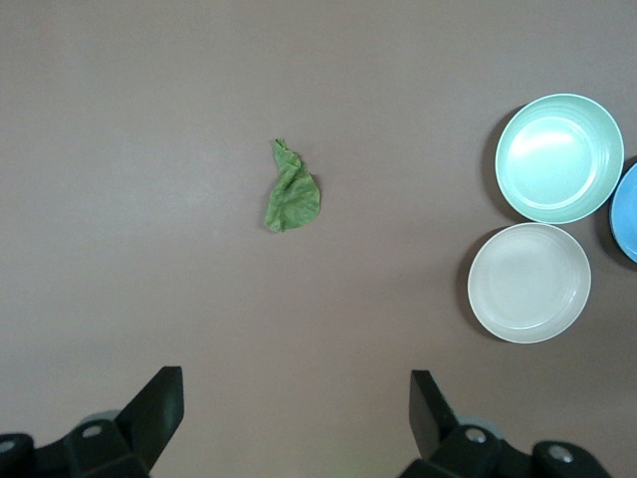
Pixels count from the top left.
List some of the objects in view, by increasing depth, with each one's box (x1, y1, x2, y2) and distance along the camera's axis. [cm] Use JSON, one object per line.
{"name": "mint green plate", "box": [496, 94, 624, 224], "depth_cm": 60.6}
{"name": "green leaf", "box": [265, 138, 320, 232], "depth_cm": 61.2}
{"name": "white plate", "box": [468, 223, 591, 344], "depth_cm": 63.0}

